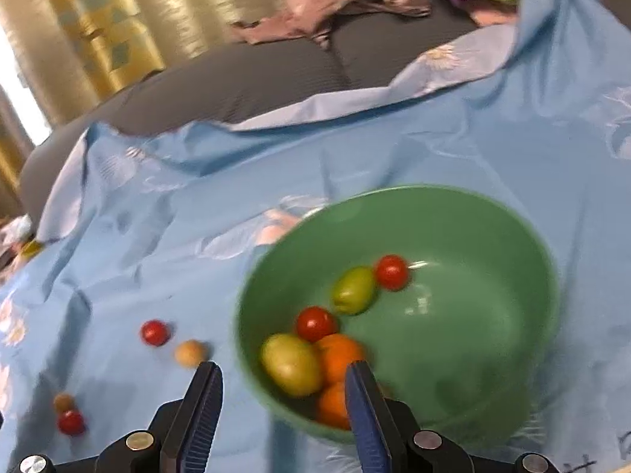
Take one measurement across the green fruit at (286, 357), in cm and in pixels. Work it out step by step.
Real span ≈ 4.5 cm
Edge pixels: (269, 336), (315, 391)
Span in pixels = √((315 − 269)² + (391 − 336)²) = 72 px
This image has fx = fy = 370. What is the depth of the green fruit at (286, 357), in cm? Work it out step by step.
Distance = focal length × real span / span in pixels = 370 × 4.5 / 72 = 23.1 cm
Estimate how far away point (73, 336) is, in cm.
39.7
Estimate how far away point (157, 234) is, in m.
0.50
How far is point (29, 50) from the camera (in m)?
0.77
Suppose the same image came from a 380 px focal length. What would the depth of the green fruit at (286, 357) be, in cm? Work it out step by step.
Distance = focal length × real span / span in pixels = 380 × 4.5 / 72 = 23.8 cm
